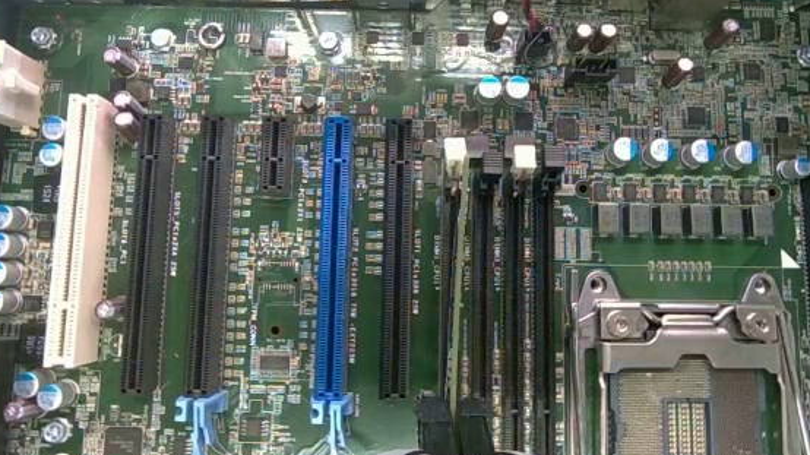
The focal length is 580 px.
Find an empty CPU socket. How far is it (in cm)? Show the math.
Location: (687, 407)
Edge pixels: (604, 389), (788, 389)
Size in pixels = 788 - 604 = 184 px
Physical size ~ 6.0 cm
Distance from the camera = focal length * physical size / size in pixels = 580 * 6.0 / 184 = 18.9 cm
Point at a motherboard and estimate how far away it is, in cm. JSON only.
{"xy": [294, 432], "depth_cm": 18.5}
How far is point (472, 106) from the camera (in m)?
0.20
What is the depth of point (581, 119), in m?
0.20
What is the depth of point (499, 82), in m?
0.19
